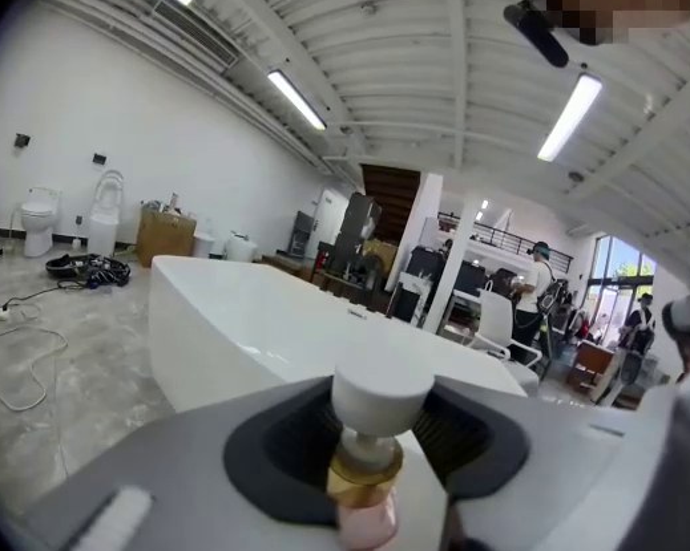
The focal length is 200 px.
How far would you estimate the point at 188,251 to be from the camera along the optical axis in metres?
2.218

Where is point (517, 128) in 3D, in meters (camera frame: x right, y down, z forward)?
(1.897, -1.731, 1.467)

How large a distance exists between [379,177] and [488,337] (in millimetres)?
3781

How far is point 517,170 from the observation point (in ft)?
6.997

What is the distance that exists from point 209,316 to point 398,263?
10.181ft

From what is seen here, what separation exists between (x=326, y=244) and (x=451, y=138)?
2455 millimetres

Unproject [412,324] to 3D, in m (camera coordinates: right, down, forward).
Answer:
(0.890, 0.656, 2.492)

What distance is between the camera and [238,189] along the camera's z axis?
320.6 centimetres

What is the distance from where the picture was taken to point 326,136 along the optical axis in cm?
318.2

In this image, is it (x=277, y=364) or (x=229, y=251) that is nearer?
(x=277, y=364)

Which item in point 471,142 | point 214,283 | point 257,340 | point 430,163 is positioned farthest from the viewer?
point 430,163

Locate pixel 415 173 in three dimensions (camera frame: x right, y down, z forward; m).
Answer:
(1.295, -1.966, 3.409)

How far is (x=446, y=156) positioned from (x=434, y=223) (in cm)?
177.4

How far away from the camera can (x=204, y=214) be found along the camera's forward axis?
285.6 centimetres

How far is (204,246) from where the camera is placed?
8.394 ft

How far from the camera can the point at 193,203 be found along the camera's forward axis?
104.41 inches

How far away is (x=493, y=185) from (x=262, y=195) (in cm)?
406.6

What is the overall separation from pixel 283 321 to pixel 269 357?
22.5 cm

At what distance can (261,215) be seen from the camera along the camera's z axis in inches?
149.71

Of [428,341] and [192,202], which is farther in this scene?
[192,202]

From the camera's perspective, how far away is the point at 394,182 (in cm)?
387.8

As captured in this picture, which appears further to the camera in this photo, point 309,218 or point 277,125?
point 309,218

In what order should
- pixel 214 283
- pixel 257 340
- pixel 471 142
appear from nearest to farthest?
pixel 257 340 → pixel 214 283 → pixel 471 142
